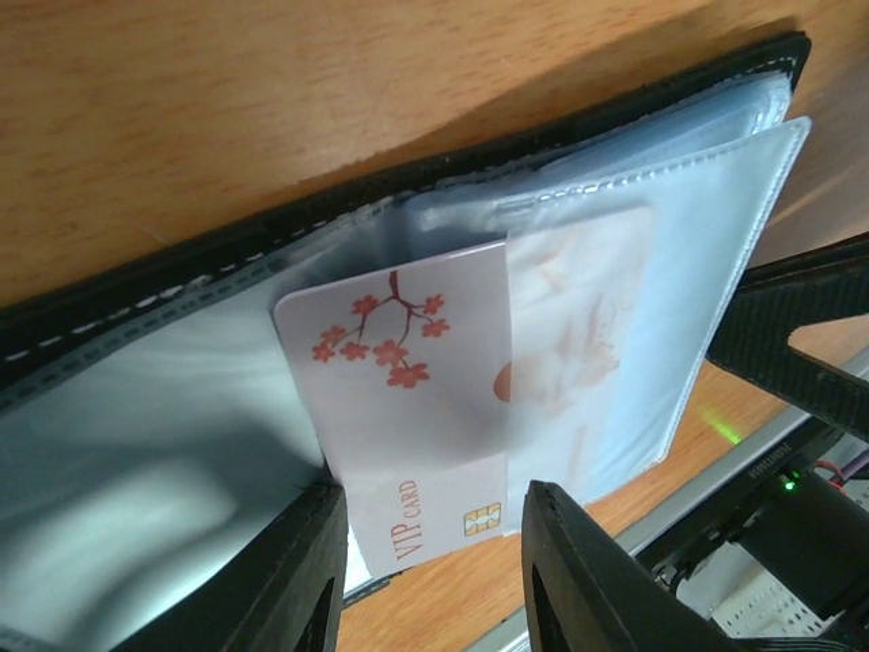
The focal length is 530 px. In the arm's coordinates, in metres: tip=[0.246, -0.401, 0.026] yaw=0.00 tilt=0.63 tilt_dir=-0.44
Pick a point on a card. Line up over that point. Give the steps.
Card: pixel (397, 352)
Going straight down, the gripper lands at: (412, 479)
Gap right in the image ≈ -0.001 m
Gap up in the image ≈ 0.033 m
Image right, in the arm's axes = (cos(yaw), sin(yaw)) = (cos(0.00), sin(0.00)) = (1.000, 0.000)
Image up, in the arm's axes = (-sin(yaw), cos(yaw)) = (0.000, 1.000)
Move = gap right × image right + gap up × image up = -0.001 × (1.000, 0.000) + 0.033 × (0.000, 1.000) = (-0.001, 0.033) m
Target = tip + move = (0.246, -0.401) + (-0.001, 0.033) = (0.245, -0.368) m
Distance to move = √((-0.001)² + 0.033²) = 0.033 m
Lined up before the move (within 0.02 m)? 0.033 ≥ 0.02, so no
